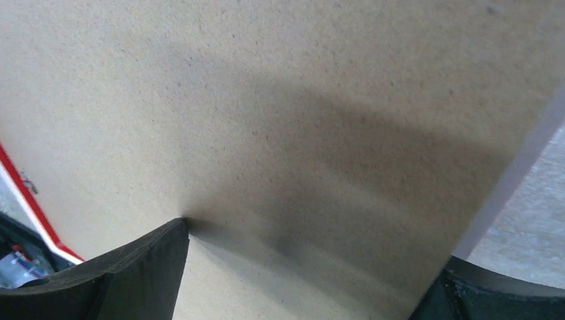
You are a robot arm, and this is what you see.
Query: how far away is point [368, 292] from the camera in this shot
A: 7.5 cm B: 10.9 cm C: 15.9 cm D: 23.1 cm
Result: B
Query: From where the camera stands, is point [511, 231] or point [55, 241] closer?
A: point [55, 241] B: point [511, 231]
Result: B
Query: Camera distance of point [58, 80]?
A: 64.3 cm B: 40.1 cm C: 25.0 cm D: 15.6 cm
Result: D
Query: What's the camera depth reading for point [268, 224]?
A: 12.1 cm B: 23.9 cm
Result: A
Query: how far is point [268, 224] from point [511, 231] in real life
A: 18.8 cm B: 4.6 cm C: 2.3 cm D: 9.3 cm
Result: D
Query: Estimate the camera's range to point [152, 232].
A: 3.7 cm B: 2.1 cm C: 6.6 cm D: 11.8 cm
Result: D
Query: what's the real distance point [368, 292] to point [55, 241]
A: 64.9 cm B: 30.5 cm
Result: B
Query: Could you estimate how far point [153, 93] is from the camera?
A: 6.7 cm B: 11.7 cm
Result: B
